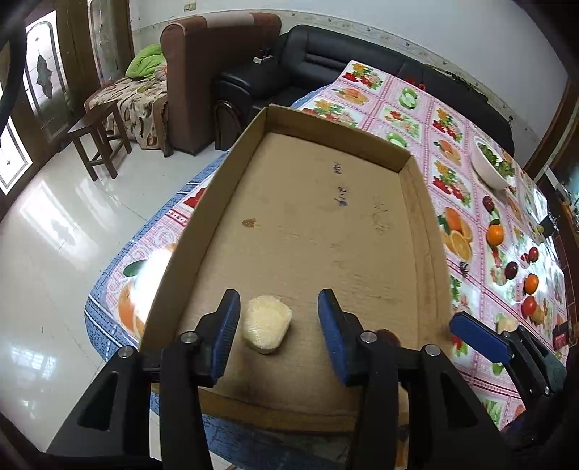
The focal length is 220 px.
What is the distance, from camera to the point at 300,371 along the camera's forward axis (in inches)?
5.19

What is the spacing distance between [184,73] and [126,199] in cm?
84.1

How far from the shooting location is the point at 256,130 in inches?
9.19

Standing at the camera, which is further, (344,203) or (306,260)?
(344,203)

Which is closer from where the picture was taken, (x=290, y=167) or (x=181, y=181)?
(x=290, y=167)

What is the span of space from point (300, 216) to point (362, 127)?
243 millimetres

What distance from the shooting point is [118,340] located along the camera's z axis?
0.414ft

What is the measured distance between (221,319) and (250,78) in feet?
4.318

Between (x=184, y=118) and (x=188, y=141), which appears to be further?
(x=188, y=141)

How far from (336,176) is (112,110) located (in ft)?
5.498

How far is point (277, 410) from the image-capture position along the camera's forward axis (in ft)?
0.373

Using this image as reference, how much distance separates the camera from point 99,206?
1.122 m

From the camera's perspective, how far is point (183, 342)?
0.239 feet

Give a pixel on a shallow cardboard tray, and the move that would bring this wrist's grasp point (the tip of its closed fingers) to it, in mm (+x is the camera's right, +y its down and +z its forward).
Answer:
(336, 126), offset (72, -173, 118)

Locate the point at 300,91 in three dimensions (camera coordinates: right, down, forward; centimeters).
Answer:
(14.3, -95.5, 123.3)

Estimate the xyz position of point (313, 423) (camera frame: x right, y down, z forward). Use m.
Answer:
(0.020, 0.110, 0.097)

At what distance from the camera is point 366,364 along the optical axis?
0.066 meters

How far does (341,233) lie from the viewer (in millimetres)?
197
